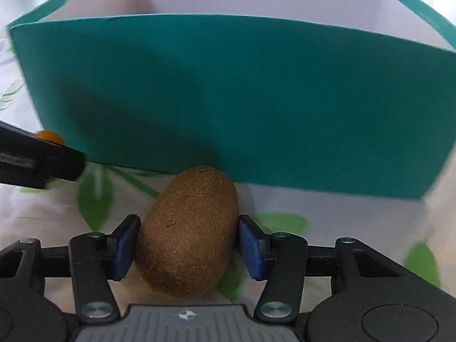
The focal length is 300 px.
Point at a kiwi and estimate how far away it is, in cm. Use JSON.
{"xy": [185, 239], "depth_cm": 10.8}
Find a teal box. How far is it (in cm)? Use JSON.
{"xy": [269, 72], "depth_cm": 13.4}
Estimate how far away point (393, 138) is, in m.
0.141
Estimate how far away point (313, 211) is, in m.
0.168
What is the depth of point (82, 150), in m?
0.202
